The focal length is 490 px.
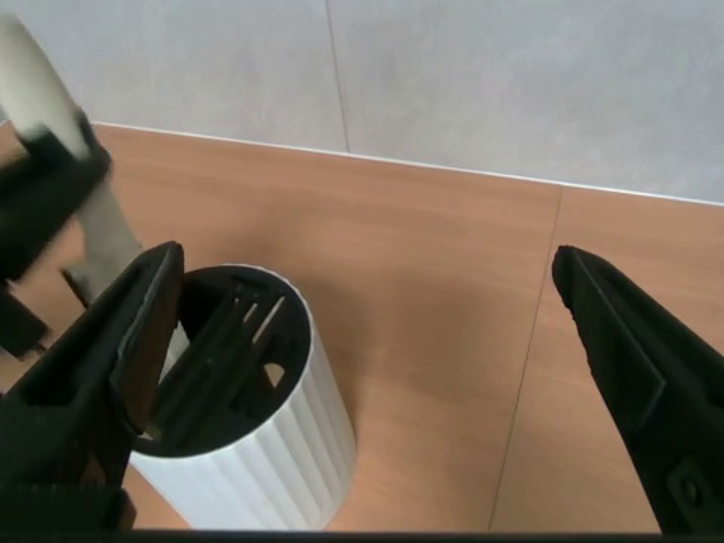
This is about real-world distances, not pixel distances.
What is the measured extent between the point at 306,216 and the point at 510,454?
0.416 m

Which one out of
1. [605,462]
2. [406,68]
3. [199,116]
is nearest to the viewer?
[605,462]

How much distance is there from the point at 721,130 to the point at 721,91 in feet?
0.140

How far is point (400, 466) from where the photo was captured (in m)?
0.458

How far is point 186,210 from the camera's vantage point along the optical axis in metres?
0.773

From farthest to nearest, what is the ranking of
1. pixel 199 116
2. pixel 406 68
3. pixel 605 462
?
pixel 199 116 > pixel 406 68 > pixel 605 462

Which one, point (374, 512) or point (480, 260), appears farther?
point (480, 260)

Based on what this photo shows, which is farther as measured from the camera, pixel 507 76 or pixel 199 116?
pixel 199 116

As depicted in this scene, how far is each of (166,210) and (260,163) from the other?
16.8 cm

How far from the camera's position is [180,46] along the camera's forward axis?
70.5 cm

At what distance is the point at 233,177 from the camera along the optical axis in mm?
789

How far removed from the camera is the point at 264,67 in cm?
67.2

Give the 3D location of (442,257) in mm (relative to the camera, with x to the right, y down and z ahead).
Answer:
(100, -18, 628)

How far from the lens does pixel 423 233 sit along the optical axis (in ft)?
2.157

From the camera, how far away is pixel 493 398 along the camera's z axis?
19.36 inches

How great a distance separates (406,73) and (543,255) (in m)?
0.273

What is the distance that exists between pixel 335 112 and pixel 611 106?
0.336m

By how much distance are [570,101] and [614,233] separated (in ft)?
0.536

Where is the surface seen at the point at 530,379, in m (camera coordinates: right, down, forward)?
(0.166, 0.107, 0.501)

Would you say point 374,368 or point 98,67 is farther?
point 98,67

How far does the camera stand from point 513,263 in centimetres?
60.4

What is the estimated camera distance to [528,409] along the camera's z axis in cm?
48.0

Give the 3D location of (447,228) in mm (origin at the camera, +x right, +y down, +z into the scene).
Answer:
(110, -56, 653)
